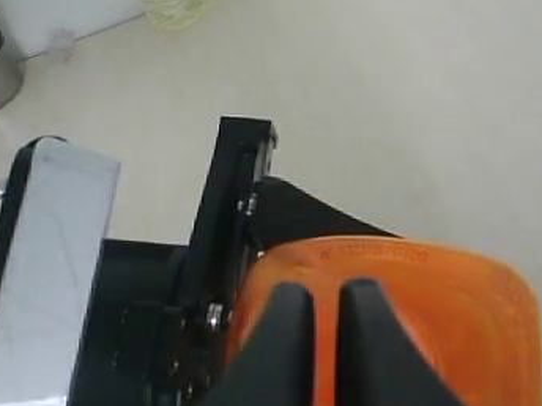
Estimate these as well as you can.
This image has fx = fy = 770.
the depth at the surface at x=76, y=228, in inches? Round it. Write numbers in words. nine inches
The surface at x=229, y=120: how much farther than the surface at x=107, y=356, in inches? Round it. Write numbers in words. three inches
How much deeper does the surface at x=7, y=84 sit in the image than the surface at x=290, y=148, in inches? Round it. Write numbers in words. seven inches
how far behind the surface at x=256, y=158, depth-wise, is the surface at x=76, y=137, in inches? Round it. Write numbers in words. sixteen inches
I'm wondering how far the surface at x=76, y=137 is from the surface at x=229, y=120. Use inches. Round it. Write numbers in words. seventeen inches
